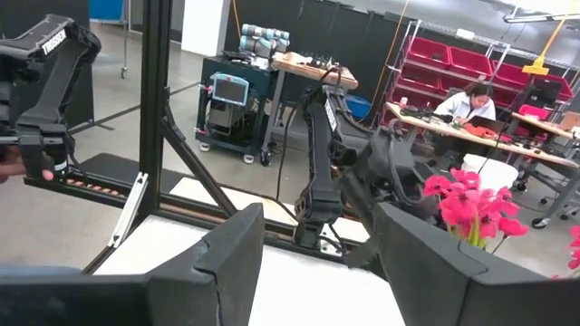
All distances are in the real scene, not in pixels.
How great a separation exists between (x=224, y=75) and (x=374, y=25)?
228.5cm

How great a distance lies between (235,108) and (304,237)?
2.251 meters

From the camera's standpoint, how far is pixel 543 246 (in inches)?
107.95

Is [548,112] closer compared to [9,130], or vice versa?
[9,130]

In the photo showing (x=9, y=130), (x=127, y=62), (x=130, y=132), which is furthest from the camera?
(x=127, y=62)

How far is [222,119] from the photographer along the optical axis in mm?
2751

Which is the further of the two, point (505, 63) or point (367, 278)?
point (505, 63)

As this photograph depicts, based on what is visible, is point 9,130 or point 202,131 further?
point 202,131

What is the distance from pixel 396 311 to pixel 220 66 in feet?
7.784

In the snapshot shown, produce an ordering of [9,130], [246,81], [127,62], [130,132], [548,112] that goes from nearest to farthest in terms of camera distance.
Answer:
[9,130]
[246,81]
[130,132]
[548,112]
[127,62]

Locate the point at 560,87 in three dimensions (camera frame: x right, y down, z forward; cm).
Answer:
(324.8, -93.2, 350.0)

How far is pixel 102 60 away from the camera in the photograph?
14.366 ft

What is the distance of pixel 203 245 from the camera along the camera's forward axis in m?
0.070

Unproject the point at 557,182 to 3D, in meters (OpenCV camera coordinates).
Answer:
(2.998, 0.201, 3.261)

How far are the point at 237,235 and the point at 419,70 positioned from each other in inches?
161.38

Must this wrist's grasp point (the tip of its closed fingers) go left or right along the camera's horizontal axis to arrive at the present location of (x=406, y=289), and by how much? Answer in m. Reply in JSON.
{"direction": "right", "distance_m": 0.021}

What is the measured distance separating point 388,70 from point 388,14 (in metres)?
0.685

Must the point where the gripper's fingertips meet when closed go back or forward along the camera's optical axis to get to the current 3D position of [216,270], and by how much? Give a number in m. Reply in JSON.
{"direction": "back", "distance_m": 0.050}

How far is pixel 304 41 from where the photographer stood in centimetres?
398.3

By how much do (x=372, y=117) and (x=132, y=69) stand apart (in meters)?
3.664

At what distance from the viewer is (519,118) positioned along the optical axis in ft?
11.451

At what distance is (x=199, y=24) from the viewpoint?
15.502 feet

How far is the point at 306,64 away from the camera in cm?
261.8

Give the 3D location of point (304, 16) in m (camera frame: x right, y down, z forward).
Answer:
(0.170, -1.970, 3.883)

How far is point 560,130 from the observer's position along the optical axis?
312.6 cm

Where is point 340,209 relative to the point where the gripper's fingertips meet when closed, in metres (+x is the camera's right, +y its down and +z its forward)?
(0.090, 0.074, 0.495)

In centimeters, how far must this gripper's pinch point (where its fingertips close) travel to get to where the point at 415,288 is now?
4.2
